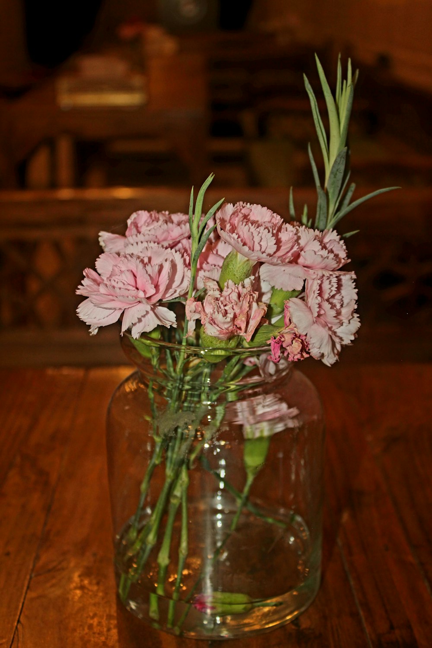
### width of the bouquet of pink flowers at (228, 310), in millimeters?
132

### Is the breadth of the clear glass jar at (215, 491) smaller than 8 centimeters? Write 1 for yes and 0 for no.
0

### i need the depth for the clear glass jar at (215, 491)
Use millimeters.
673

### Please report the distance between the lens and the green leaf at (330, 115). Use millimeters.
576

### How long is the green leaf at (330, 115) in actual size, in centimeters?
5.9

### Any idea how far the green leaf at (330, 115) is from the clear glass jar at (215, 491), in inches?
9.6

